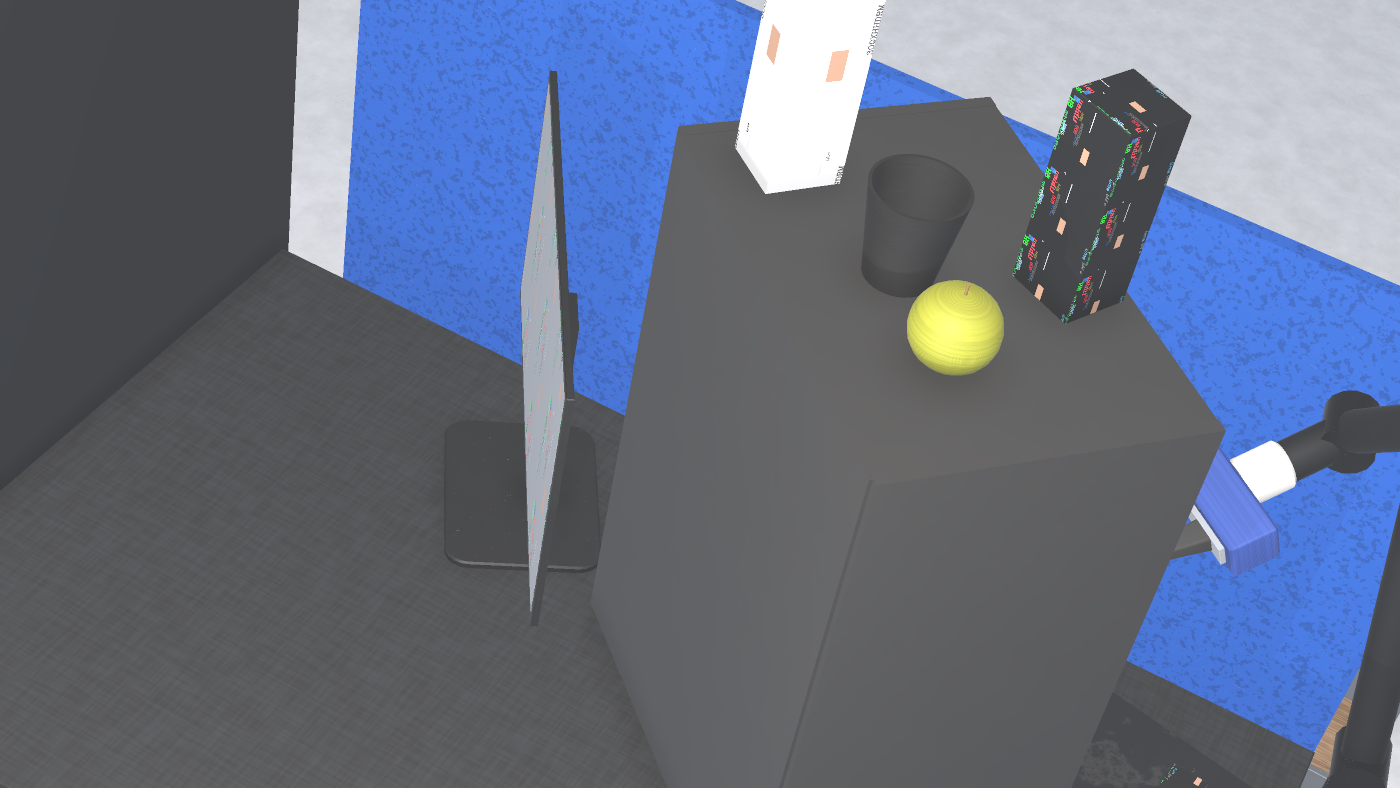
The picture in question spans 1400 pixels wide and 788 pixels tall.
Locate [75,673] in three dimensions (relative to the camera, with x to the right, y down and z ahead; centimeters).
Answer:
(-61.8, 27.7, 226.8)

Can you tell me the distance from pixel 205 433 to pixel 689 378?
714mm

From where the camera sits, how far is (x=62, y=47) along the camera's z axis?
2.18 m

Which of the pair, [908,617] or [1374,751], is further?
[1374,751]

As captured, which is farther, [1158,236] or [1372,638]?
[1158,236]

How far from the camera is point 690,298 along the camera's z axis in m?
2.04

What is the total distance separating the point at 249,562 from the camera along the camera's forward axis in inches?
94.79

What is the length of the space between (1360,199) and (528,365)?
8.789 ft

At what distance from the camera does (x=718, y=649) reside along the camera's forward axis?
208.8 centimetres

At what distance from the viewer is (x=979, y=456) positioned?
177.0 cm

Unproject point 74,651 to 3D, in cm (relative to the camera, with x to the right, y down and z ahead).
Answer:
(-62.4, 25.7, 228.8)

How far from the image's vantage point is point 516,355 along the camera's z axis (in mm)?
2945

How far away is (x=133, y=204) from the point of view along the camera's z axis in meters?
2.42

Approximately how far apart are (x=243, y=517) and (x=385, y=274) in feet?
1.98

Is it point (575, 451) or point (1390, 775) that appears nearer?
point (575, 451)

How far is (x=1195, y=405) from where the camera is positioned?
185.4 centimetres

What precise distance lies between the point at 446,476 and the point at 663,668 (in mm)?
417

